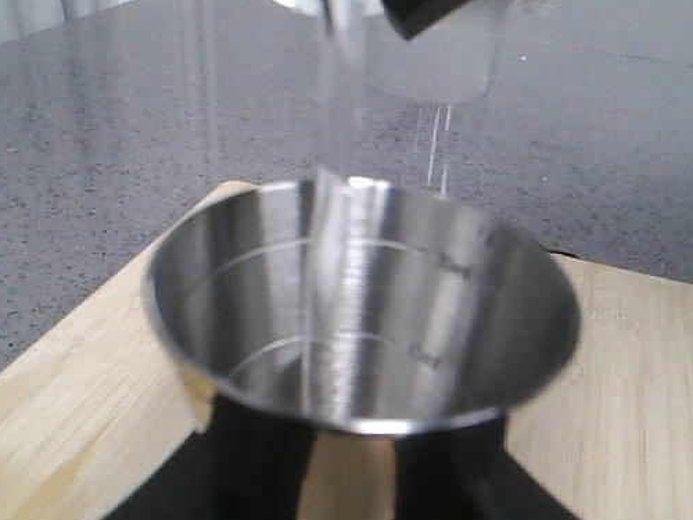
I want to know how far the spot at pixel (627, 52) is from the camera. Report lengths in cm. Leave out the unit.
73

Which sits closer to the camera, the spot at pixel (286, 260) or the spot at pixel (663, 289), in this frame?
spot at pixel (286, 260)

Could you estimate how far the spot at pixel (495, 207) is from the camera in cm? Leave out the unit.
41

Which is further off, the spot at pixel (20, 312) or the spot at pixel (365, 215)?
spot at pixel (20, 312)

If I'm looking through this camera, how far away is the spot at pixel (351, 413) in cm? Leave out the unit.
10

what is distance between the spot at pixel (20, 312) and the spot at pixel (351, 413)
Report lengths in cm. Leave out the unit.
24

In three-dimensional space, how far apart are the spot at pixel (495, 207) and the spot at pixel (663, 289) in cm? Leave out the unit.
12

